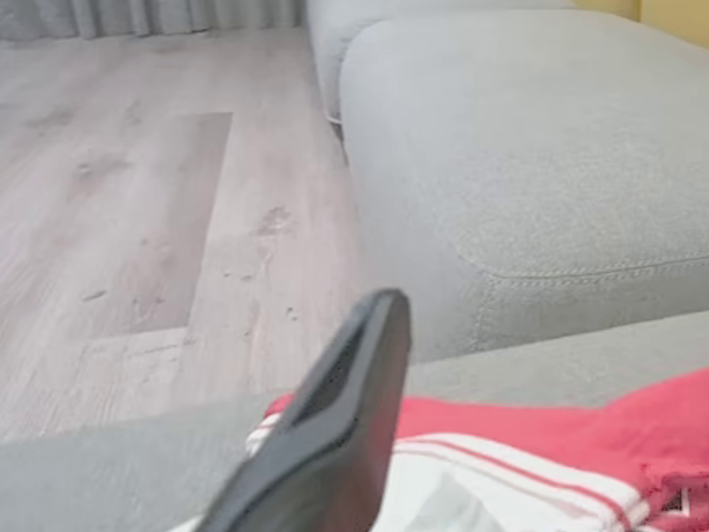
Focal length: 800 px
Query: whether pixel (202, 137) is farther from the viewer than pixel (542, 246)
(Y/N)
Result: Y
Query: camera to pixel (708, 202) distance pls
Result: approximately 59.0 cm
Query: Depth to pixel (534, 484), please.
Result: approximately 26.3 cm
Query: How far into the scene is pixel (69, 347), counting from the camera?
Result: approximately 121.9 cm
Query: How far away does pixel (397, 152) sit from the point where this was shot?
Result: approximately 85.8 cm
